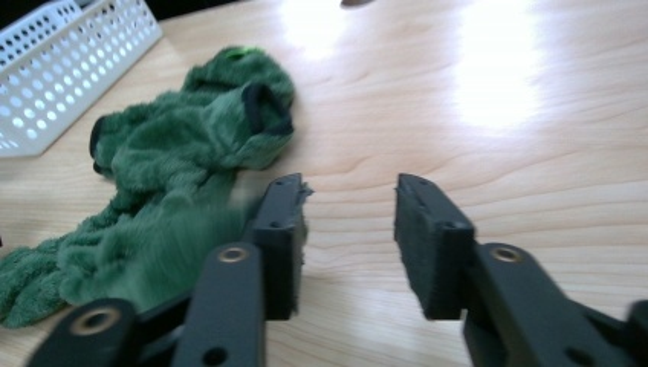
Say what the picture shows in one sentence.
The picture shows a gripper's dark jaws over a light wooden surface, with a crumpled green fabric item and a white perforated container on the left.
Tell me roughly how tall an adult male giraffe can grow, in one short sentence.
An adult male giraffe can grow to about 5.5 metres tall.
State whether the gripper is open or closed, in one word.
Open
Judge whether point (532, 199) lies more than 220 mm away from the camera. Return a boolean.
false
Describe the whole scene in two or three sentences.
A wrist or gripper camera looks across a light wood-grain surface, with two dark gripper jaws in the foreground. A crumpled, fuzzy green piece of fabric with dark trim lies on the left, and part of a white container with round holes is visible in the upper left corner. Bright patches of light reflect off the surface.
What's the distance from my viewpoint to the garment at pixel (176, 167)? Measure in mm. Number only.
224
